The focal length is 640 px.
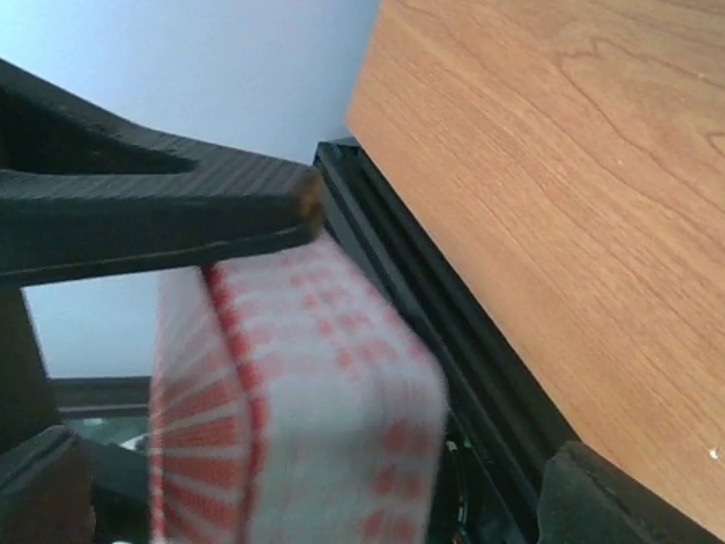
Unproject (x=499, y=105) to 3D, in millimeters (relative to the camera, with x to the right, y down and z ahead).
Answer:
(67, -82, 315)

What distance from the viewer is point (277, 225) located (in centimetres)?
7.1

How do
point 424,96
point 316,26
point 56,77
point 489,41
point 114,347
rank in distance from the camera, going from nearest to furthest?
point 489,41 < point 424,96 < point 56,77 < point 316,26 < point 114,347

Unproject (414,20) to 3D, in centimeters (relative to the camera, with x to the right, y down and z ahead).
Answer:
(3.2, -15.6, 39.2)

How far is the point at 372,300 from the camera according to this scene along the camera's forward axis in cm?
6.0

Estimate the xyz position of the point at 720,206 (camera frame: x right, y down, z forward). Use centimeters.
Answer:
(11.4, -2.1, 21.1)

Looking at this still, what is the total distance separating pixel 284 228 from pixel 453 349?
0.289 m

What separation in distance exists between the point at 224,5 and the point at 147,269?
42.6cm

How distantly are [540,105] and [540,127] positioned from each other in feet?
0.034

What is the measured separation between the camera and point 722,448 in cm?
21.0

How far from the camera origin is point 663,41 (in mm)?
231

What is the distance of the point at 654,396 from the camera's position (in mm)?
232

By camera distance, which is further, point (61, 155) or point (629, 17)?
point (629, 17)

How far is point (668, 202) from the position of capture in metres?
0.229

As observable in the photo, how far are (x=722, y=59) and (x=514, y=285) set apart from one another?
126 millimetres

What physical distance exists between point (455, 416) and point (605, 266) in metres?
0.116

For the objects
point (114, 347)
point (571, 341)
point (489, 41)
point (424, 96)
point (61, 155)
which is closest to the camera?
point (61, 155)

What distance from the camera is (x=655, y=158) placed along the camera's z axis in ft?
0.767

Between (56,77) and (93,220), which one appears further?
(56,77)

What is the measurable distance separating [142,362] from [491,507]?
0.596 meters

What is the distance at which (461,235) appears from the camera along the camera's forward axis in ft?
1.115

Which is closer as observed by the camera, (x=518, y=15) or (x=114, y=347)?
(x=518, y=15)

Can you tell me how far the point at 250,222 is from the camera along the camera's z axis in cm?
7.0
